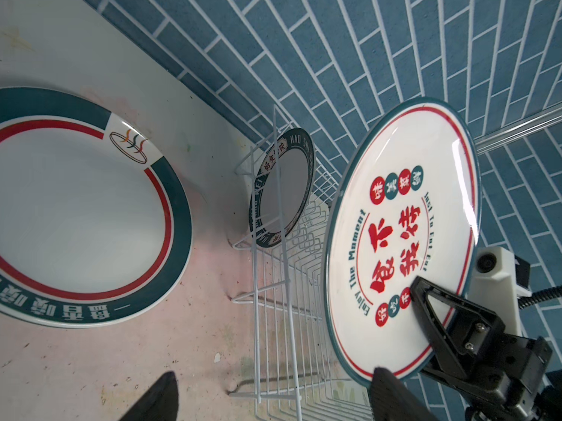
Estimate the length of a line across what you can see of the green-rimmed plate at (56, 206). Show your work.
Actual span ~ 19.1 cm
Edges: (57, 90), (57, 327)
Span in the image = 327 - 90 = 237 px
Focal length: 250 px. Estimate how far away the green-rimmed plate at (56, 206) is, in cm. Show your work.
Distance from the camera = focal length * actual span / span in the image = 250 * 19.1 / 237 = 20.1 cm
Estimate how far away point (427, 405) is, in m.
0.671
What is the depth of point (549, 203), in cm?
62.0
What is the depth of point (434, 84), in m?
0.527
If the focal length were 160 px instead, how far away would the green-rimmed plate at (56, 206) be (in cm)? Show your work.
Distance from the camera = focal length * actual span / span in the image = 160 * 19.1 / 237 = 12.9 cm
